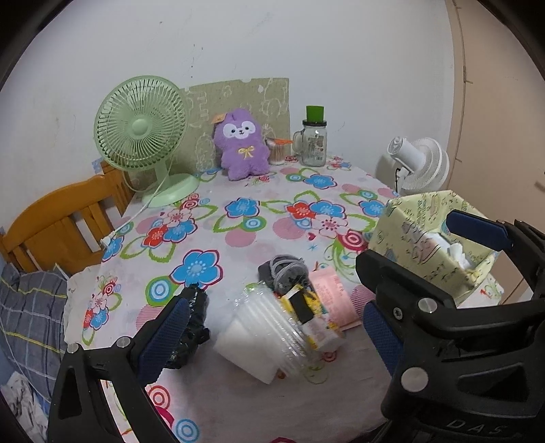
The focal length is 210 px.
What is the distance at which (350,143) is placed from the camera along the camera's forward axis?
751mm

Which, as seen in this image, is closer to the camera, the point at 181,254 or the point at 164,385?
the point at 164,385

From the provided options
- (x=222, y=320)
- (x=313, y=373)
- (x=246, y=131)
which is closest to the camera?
(x=313, y=373)

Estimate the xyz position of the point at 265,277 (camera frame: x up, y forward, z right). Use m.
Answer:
(-0.049, 0.258, -0.011)

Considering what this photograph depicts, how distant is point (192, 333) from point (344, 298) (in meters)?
0.18

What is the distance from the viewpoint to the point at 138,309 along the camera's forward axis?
0.805 ft

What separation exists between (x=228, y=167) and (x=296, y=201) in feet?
0.74

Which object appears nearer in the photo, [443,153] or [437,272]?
[437,272]

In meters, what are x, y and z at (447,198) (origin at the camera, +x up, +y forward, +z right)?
(0.074, 0.289, 0.324)

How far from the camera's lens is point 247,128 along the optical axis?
52.8 cm

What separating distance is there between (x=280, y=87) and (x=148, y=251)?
60.8cm

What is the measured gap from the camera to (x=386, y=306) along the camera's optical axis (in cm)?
6.9

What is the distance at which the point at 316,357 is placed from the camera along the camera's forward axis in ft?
0.65

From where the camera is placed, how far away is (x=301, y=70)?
20.74 inches

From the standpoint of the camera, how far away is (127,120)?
0.962 ft

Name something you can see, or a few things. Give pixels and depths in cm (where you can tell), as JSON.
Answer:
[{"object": "swab pot", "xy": [277, 150], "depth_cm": 59.8}, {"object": "crumpled black bag", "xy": [192, 320]}, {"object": "yellow tissue pack", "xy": [306, 306], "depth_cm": 19.7}, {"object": "green fan", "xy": [143, 136], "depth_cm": 32.6}, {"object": "purple plush", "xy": [242, 143], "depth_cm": 51.9}, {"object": "pink pack", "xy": [336, 300], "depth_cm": 24.2}]

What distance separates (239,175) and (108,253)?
1.257 feet

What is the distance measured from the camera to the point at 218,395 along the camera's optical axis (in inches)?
6.53
